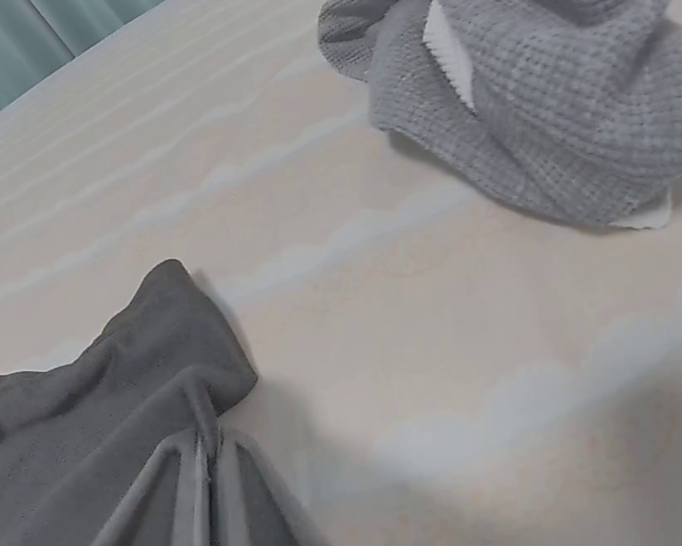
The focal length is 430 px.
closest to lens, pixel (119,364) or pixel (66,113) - Pixel (119,364).
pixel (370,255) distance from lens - 15.0 cm.
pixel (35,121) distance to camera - 51.2 cm.
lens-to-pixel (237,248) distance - 17.2 cm.
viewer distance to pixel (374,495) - 10.4 cm.
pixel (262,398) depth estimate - 12.8 cm.
